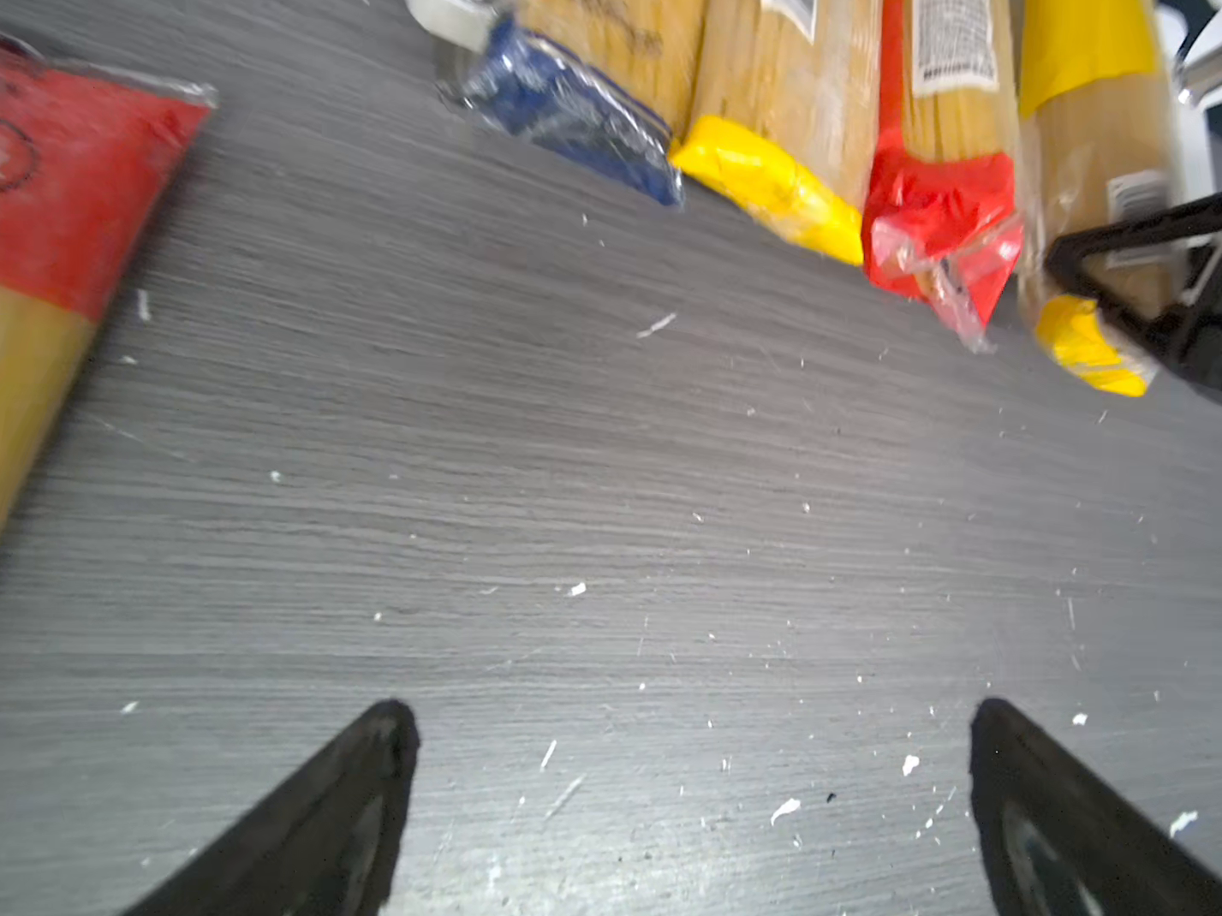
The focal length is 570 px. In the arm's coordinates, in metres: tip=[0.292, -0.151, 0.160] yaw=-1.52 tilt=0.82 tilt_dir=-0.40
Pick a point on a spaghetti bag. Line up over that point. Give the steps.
Spaghetti bag: pixel (780, 140)
Spot straight below the gripper: (515, 644)
Offset right in the picture ~ 0.057 m
Offset up in the picture ~ 0.154 m
Picture right, in the arm's axes = (cos(yaw), sin(yaw)) = (cos(-1.52), sin(-1.52)) = (0.051, -0.999)
Picture up, in the arm's axes = (-sin(yaw), cos(yaw)) = (0.999, 0.051)
Move = offset right * picture right + offset up * picture up = 0.057 * (0.051, -0.999) + 0.154 * (0.999, 0.051) = (0.157, -0.049) m
Target = tip + move = (0.292, -0.151) + (0.157, -0.049) = (0.449, -0.200) m
Distance to move = sqrt(0.157**2 + (-0.049)**2) = 0.164 m
Lined up already (within 0.02 m)? 0.164 >= 0.02, so no
